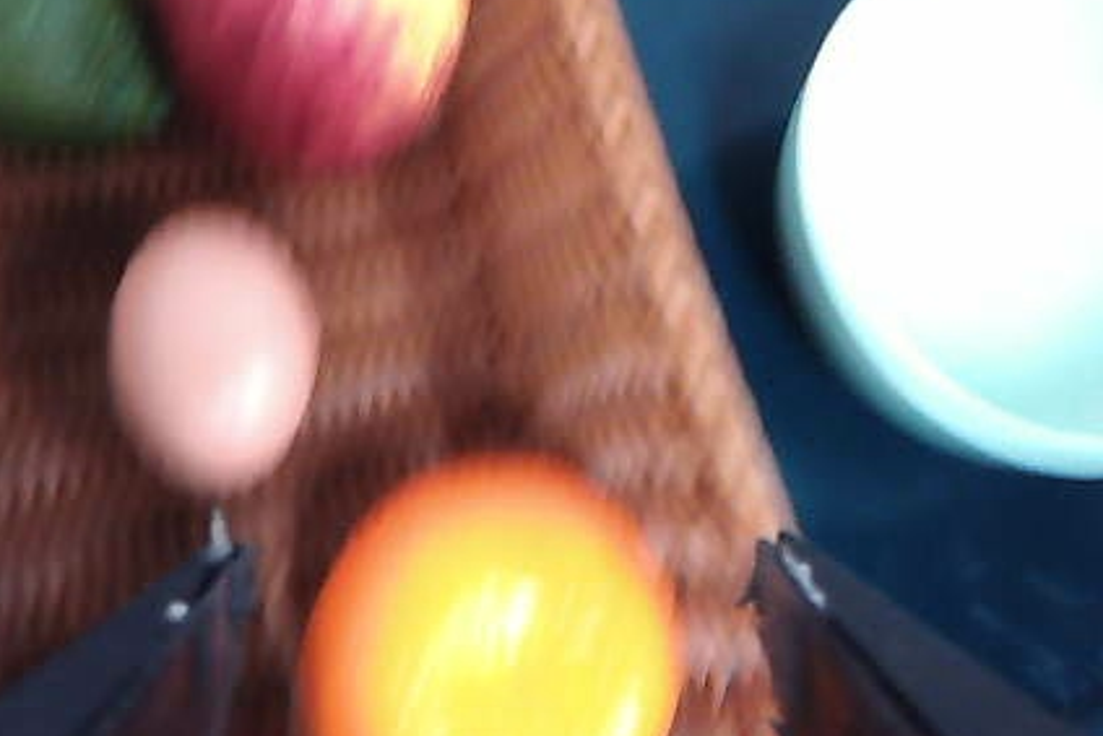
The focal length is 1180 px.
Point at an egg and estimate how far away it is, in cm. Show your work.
Location: (212, 357)
Edge pixels: (110, 349), (318, 349)
Apparent span = 318 - 110 = 208 px
True span ≈ 4.5 cm
Depth = focal length · true span / apparent span = 1180 · 4.5 / 208 = 25.5 cm
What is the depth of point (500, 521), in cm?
23.8
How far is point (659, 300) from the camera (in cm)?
26.7
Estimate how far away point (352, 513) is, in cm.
29.0
